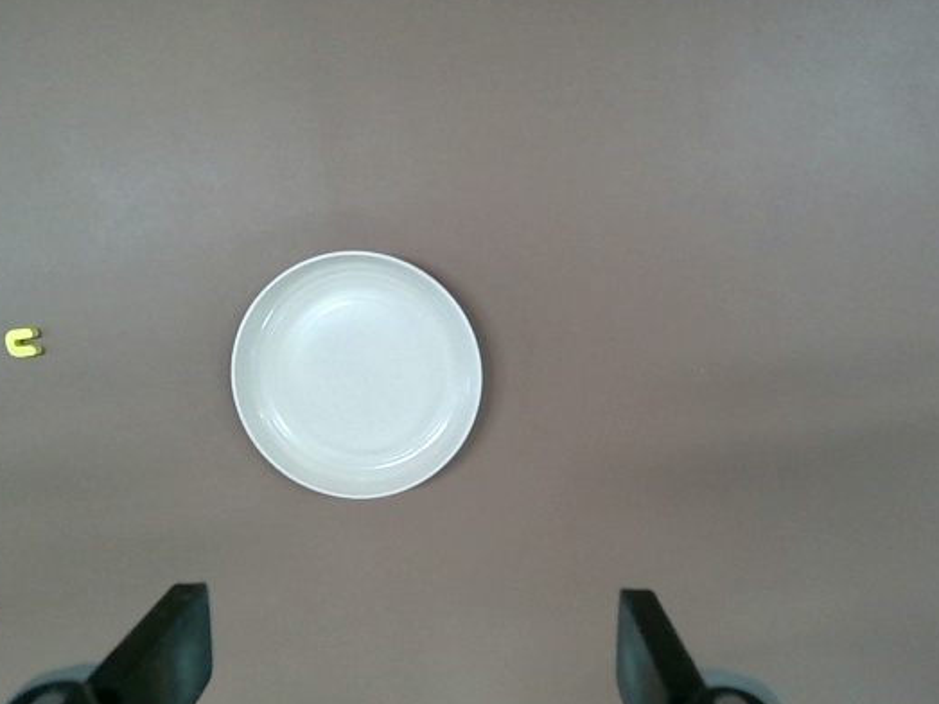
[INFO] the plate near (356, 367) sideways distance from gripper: 0.07 m left
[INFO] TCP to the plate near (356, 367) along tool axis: 0.41 m
